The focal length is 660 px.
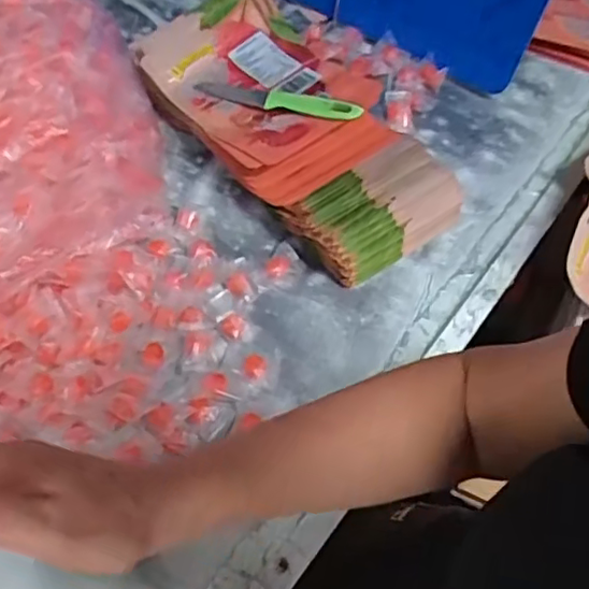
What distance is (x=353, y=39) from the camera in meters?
0.855

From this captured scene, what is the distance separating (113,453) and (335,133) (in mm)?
367

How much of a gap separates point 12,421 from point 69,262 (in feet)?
0.474

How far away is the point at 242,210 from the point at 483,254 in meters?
0.249

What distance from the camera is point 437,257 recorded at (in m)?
0.674

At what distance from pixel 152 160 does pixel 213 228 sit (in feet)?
0.301

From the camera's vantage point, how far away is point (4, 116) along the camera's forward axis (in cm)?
58.5

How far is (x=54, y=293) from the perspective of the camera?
0.549 meters

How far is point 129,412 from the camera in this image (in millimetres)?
525

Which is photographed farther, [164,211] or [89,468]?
[164,211]

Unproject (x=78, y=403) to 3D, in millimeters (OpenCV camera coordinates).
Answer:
(-174, 88, 525)

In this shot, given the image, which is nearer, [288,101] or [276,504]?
[276,504]

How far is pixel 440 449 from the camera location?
1.321 ft

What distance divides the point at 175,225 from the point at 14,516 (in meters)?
0.402

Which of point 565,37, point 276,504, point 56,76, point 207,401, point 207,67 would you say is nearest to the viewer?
point 276,504

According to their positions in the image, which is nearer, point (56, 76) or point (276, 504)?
point (276, 504)

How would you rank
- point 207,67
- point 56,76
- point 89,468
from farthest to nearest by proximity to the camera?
point 207,67 → point 56,76 → point 89,468

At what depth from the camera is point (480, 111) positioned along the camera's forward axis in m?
0.801

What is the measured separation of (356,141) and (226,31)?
21.1 centimetres

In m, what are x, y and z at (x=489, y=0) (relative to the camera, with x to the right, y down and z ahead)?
(0.248, -0.375, 0.867)

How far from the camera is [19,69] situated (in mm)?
602

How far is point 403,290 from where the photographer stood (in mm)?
648

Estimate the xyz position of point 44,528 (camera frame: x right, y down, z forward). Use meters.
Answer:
(-0.112, 0.105, 0.290)
